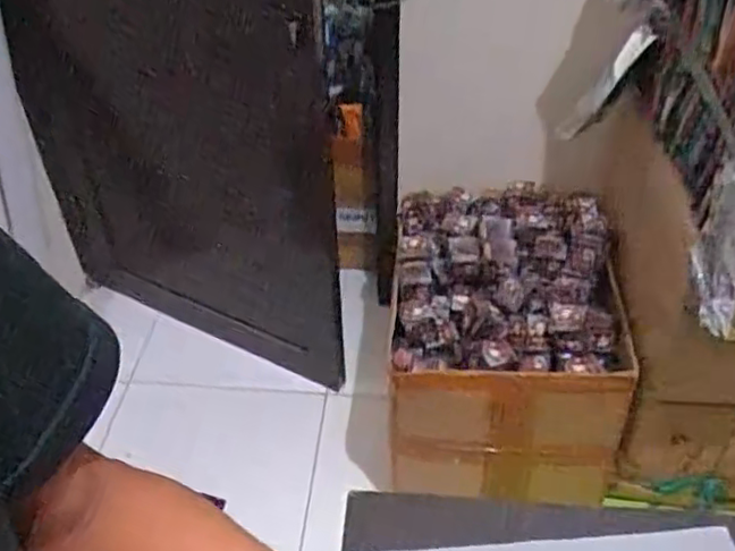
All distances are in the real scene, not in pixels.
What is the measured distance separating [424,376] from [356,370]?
840 millimetres

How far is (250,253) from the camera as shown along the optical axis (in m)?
1.91

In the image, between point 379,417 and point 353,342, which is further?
point 353,342

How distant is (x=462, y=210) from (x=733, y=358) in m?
0.60

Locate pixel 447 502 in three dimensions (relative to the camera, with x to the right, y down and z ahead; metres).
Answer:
(0.083, 0.236, 0.756)

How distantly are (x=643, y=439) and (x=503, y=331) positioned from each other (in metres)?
0.38

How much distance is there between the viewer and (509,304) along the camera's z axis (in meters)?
1.39

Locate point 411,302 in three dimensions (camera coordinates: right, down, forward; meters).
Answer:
(0.083, 0.051, 1.388)

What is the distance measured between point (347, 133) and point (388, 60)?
0.789 feet

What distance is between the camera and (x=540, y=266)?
1.44 m

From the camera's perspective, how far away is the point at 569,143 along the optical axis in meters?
1.51

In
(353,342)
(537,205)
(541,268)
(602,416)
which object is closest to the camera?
(602,416)

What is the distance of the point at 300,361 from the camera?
1.93 meters

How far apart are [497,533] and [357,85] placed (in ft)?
4.30

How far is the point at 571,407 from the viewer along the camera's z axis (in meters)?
1.30

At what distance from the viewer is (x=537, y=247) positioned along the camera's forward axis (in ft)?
4.84

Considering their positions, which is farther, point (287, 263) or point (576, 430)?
point (287, 263)

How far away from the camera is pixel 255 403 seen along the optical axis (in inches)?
71.79

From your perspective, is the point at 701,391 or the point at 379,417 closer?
the point at 701,391

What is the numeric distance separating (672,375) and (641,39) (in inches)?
24.79

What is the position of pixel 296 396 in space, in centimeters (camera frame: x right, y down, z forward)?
(-17.5, 29.8, 179.9)

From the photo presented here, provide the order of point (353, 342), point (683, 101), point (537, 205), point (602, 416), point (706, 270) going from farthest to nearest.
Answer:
point (353, 342) → point (537, 205) → point (602, 416) → point (683, 101) → point (706, 270)

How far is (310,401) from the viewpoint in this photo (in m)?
1.79
